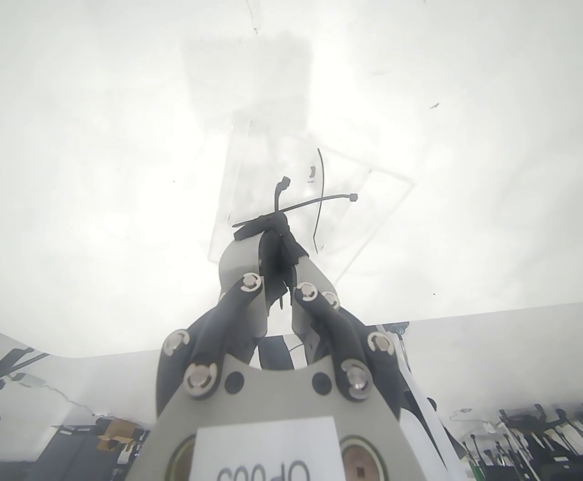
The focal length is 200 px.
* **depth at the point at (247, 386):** 2.4 inches
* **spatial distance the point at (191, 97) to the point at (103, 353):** 16.1 inches
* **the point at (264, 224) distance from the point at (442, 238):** 6.1 inches
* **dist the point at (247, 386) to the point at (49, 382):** 145.2 inches
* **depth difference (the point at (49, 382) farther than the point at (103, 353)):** 75.4 inches
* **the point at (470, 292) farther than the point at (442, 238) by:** 1.6 inches
